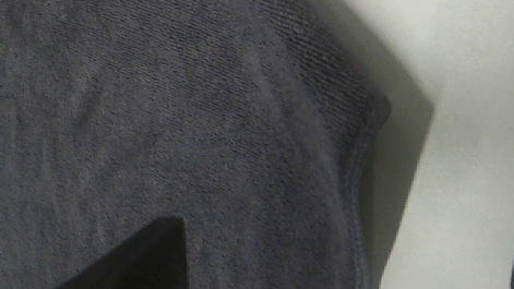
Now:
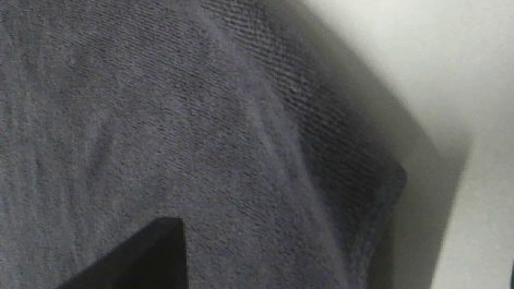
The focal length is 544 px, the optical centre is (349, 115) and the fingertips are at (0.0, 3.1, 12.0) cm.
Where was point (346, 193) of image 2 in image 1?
[342, 116]
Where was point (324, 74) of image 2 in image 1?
[323, 18]
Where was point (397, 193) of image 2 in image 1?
[385, 117]
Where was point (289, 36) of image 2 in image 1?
out of view
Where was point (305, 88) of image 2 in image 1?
[306, 29]
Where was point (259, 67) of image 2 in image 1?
[263, 12]
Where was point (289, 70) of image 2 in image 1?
[293, 14]
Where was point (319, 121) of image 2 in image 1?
[319, 57]
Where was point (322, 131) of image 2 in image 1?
[322, 65]
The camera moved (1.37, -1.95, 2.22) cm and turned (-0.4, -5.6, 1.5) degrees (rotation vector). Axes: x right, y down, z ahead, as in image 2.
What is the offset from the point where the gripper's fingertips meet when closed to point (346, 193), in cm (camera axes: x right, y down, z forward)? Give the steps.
Match in image 1: (342, 116)
Lens distortion: small
With the camera's turn undone = (342, 116) rotated by (0.4, 5.6, -1.5) degrees = (395, 112)
Shift in y = 112 - 193 = -81 px
Pixels from centre = 112 - 115 = -3 px
Depth = (focal length * move down - pixels from centre * move ahead) / shift = (544 * (-1.95) - (-3) * 2.22) / (-81) = (-1060.8 - (-6.66)) / (-81) = -1054.14 / (-81) = 13.0 cm
Right of the camera = (x - centre x) * depth / focal length = (346 - 349) * 13.0 / 544 = -0.1 cm
Down from the camera = (y - centre y) * depth / focal length = (193 - 115) * 13.0 / 544 = 1.9 cm
From the fingertips = (right, down, depth) - fingertips = (-0.1, 1.9, 13.0) - (0.0, 3.1, 12.0) = (-0.1, -1.2, 1.0) cm
Between the fingers? maybe
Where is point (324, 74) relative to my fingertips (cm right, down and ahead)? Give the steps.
Match in image 1: (323, 18)
Lens distortion: small
With the camera's turn undone = (323, 18) rotated by (0.4, 5.6, -1.5) degrees = (374, 14)
Shift in y = 14 - 74 = -60 px
Pixels from centre = 14 - 115 = -101 px
Depth = (focal length * move down - pixels from centre * move ahead) / shift = (544 * (-1.95) - (-101) * 2.22) / (-60) = (-1060.8 - (-224.22)) / (-60) = -836.58 / (-60) = 13.9 cm
Right of the camera = (x - centre x) * depth / focal length = (324 - 349) * 13.9 / 544 = -0.6 cm
Down from the camera = (y - centre y) * depth / focal length = (74 - 115) * 13.9 / 544 = -1.0 cm
From the fingertips = (right, down, depth) - fingertips = (-0.6, -1.0, 13.9) - (0.0, 3.1, 12.0) = (-0.6, -4.1, 1.9) cm
Between the fingers? no
